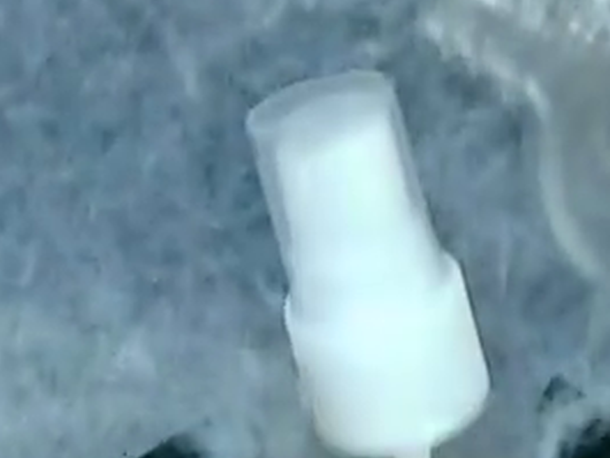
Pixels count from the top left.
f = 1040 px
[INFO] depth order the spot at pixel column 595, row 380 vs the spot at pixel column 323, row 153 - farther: The spot at pixel column 595, row 380.
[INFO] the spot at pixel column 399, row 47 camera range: 128 millimetres.
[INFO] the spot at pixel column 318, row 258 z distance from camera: 121 millimetres.
